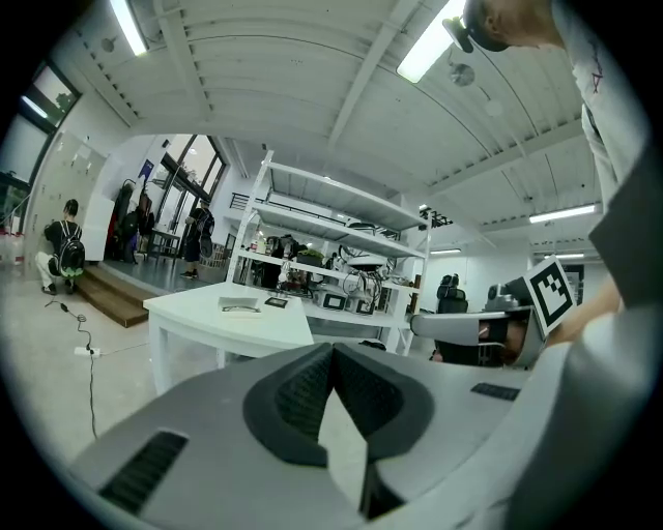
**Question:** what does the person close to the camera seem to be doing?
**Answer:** handling or setting up the gripper rig

**Question:** Figure out whether the spot at pixel 348,162 or the spot seen at 239,305 is nearer the camera.
**Answer:** Pretty sure it's the spot seen at 239,305.

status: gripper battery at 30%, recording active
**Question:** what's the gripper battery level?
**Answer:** 30%

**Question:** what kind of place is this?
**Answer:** an indoor workshop or lab space

**Question:** What's the depth to the spot at pixel 396,260?
**Answer:** It's 2.21 meters away.

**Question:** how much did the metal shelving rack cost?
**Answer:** can't tell from the photo

